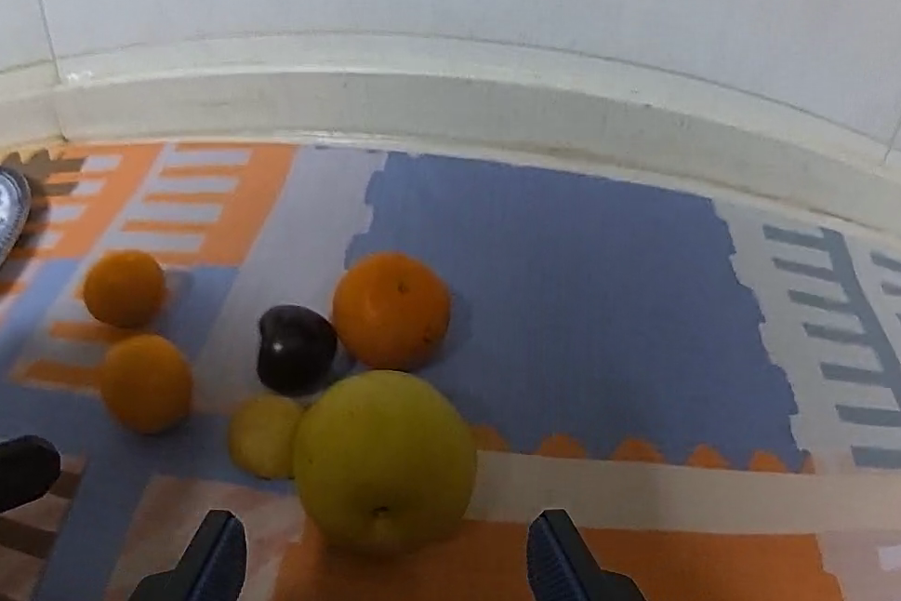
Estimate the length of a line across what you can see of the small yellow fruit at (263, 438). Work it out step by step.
Actual size ≈ 2.4 cm
Edges: (256, 475), (272, 395)
Size in pixels = √((272 - 256)² + (475 - 395)²) = 82 px
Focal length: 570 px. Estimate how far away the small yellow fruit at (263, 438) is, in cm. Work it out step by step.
Distance = focal length · actual size / size in pixels = 570 · 2.4 / 82 = 16.7 cm
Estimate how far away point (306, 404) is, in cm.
19.4
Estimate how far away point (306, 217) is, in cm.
26.7
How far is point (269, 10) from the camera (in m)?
0.28
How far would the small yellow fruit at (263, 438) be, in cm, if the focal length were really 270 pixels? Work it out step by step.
Distance = focal length · actual size / size in pixels = 270 · 2.4 / 82 = 7.9 cm
